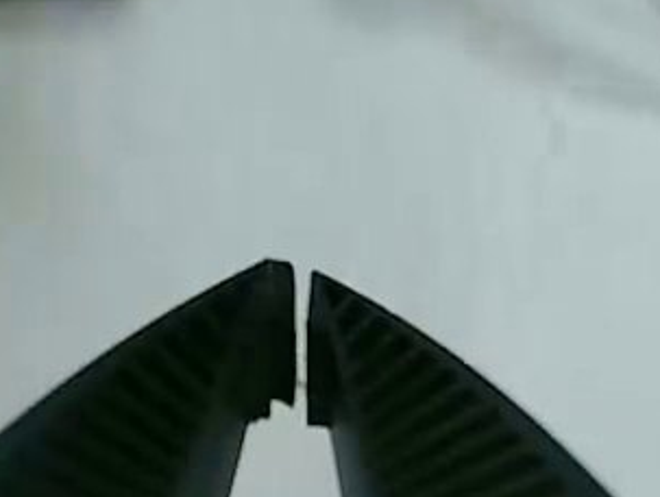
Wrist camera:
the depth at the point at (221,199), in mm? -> 219 mm
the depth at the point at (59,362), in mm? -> 214 mm
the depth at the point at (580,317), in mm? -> 233 mm
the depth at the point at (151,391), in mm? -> 108 mm
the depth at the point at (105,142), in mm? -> 215 mm
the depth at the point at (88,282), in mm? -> 215 mm
